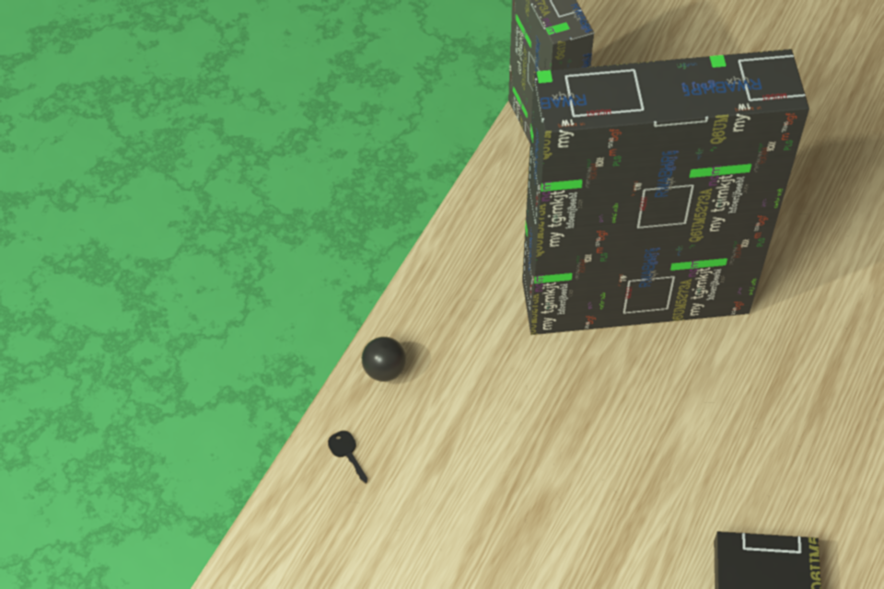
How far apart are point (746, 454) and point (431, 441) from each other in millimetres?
268

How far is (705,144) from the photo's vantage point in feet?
3.93

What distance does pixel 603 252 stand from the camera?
130.9 cm

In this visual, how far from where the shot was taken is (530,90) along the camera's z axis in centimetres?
146.5

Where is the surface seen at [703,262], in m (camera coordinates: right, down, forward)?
(0.221, -0.027, 1.339)

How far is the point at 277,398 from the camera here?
2152 millimetres

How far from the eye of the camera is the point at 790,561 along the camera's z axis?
4.170ft

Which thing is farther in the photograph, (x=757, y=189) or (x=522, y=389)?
(x=522, y=389)

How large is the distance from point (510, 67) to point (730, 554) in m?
0.51

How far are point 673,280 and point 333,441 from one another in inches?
12.69

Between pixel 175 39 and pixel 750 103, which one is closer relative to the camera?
pixel 750 103

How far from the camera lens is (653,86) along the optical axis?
118.6cm

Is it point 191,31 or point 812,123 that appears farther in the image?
point 191,31

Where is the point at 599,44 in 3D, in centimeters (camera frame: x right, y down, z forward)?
(15.9, -25.2, 159.2)

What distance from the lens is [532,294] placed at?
1359mm

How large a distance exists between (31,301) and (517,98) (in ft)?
3.25

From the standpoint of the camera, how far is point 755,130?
1.19m
